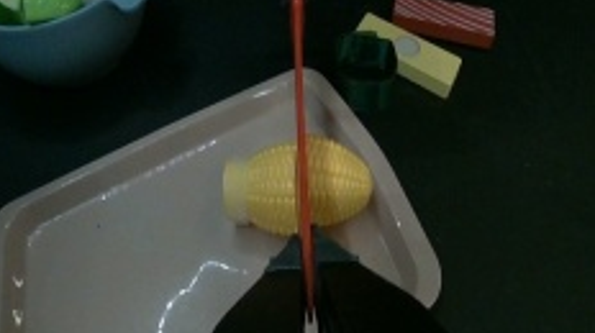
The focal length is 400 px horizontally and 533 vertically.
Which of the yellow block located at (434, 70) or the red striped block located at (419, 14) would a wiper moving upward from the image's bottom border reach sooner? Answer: the yellow block
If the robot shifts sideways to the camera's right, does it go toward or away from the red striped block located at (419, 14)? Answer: toward
